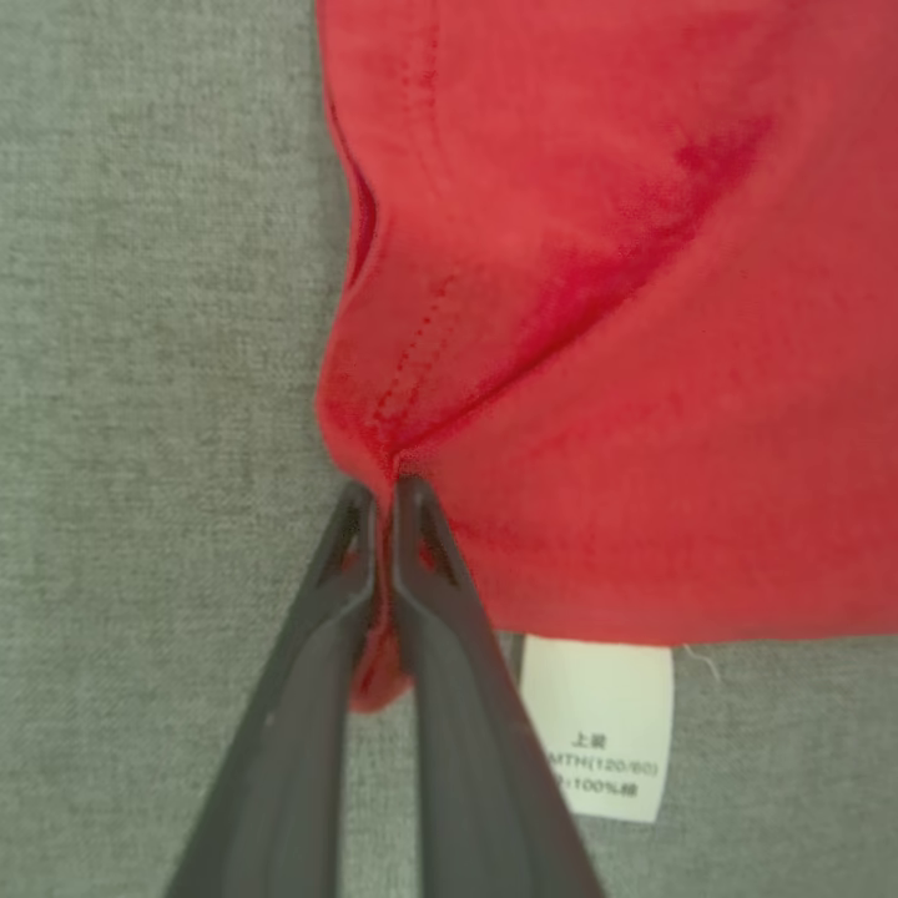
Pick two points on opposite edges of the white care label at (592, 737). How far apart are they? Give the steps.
Physical size: about 3.0 cm
Edge pixels: (586, 816), (600, 644)
Size in pixels = sqrt((600 - 586)^2 + (816 - 644)^2) = 173 px
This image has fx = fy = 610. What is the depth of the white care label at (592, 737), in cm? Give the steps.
Depth = focal length * physical size / size in pixels = 610 * 3.0 / 173 = 10.6 cm
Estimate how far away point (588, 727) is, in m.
0.103
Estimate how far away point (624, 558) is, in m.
0.101
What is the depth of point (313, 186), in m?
0.092
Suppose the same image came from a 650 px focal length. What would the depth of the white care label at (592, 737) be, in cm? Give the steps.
Depth = focal length * physical size / size in pixels = 650 * 3.0 / 173 = 11.3 cm
